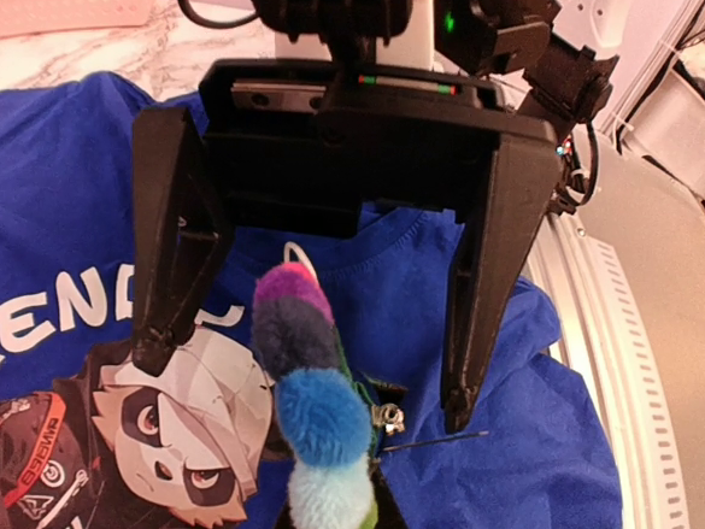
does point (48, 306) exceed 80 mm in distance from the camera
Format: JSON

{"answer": true}

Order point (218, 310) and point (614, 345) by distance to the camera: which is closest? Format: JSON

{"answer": "point (218, 310)"}

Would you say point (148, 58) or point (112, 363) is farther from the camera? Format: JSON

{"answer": "point (148, 58)"}

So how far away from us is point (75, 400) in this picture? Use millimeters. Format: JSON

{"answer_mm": 138}

